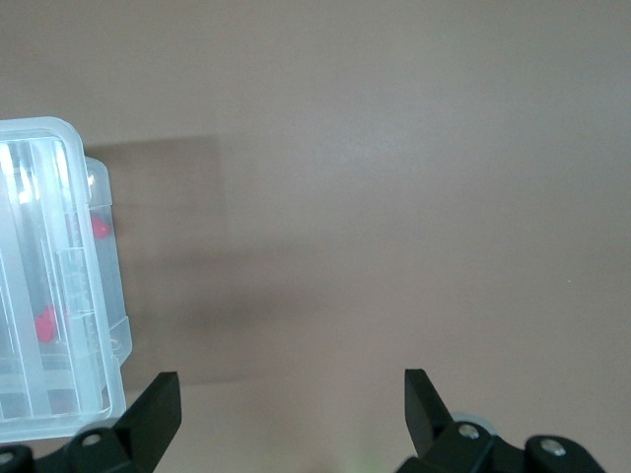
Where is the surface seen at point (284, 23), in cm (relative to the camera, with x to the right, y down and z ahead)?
(-5.2, -33.1, 58.3)

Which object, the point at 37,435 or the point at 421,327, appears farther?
the point at 421,327

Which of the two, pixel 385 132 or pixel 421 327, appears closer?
pixel 385 132

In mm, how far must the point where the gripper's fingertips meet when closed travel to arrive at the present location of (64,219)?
444

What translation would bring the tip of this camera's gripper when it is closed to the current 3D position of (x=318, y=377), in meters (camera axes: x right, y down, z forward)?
(0.012, 0.185, 0.502)

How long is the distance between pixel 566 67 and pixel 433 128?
0.23 metres

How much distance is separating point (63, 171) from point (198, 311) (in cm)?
29.8

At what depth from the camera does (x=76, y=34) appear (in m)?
0.58

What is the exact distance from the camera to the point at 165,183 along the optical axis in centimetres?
61.4

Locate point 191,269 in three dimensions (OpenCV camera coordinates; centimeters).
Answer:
(-21.0, 5.2, 63.5)

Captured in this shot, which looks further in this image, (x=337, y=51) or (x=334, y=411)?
(x=334, y=411)

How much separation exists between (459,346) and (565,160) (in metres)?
0.36

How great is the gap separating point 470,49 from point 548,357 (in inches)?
21.17

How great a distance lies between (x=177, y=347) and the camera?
654 mm

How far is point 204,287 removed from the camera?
0.64 meters

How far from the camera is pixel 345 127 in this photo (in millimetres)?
607

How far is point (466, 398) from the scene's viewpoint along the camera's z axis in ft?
2.22

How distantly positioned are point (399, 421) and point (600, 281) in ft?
1.39

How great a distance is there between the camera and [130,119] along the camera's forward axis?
23.57 inches

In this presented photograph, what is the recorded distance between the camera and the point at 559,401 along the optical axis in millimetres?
679

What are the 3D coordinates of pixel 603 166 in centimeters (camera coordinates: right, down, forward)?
(47.0, -11.8, 62.1)

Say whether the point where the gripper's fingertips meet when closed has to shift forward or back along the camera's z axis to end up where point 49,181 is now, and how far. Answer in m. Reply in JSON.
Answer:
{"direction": "forward", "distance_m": 0.300}

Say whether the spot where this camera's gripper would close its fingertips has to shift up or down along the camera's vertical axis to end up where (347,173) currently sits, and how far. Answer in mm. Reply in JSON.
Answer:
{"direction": "up", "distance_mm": 163}

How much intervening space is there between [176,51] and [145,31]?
0.06 metres

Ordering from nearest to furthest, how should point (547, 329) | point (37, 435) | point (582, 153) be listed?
point (37, 435)
point (582, 153)
point (547, 329)

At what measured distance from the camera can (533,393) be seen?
26.61 inches

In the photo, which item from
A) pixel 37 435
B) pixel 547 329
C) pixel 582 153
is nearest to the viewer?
pixel 37 435
